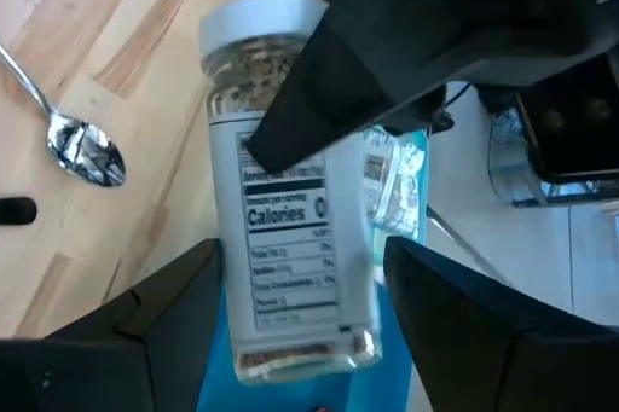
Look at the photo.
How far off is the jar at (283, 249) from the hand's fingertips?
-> 1 centimeter
